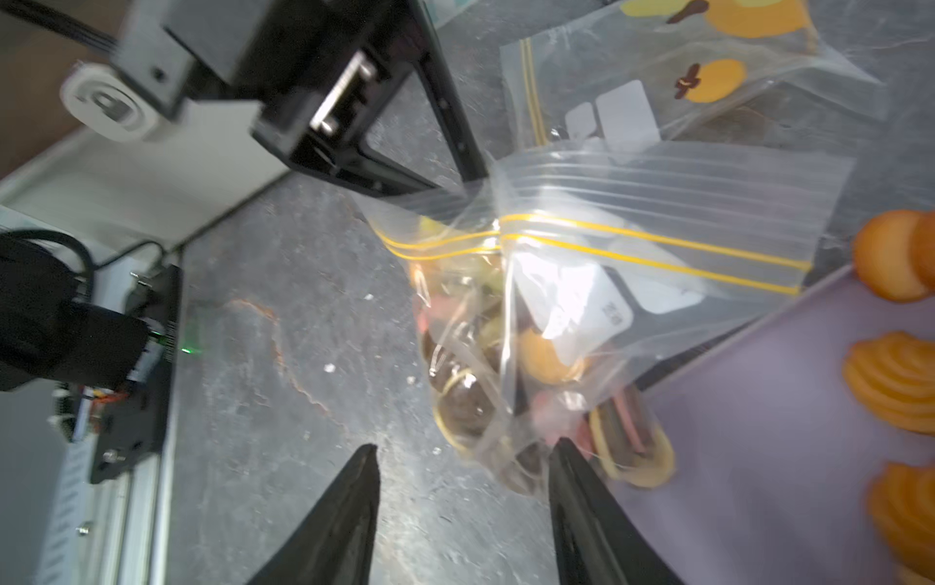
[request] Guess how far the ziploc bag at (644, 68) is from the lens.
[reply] 22.3 centimeters
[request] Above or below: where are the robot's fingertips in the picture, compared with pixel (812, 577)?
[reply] above
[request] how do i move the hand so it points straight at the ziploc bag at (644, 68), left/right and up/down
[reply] 12.4 centimeters right and 11.0 centimeters up
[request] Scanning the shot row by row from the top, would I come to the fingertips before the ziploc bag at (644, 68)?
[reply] no
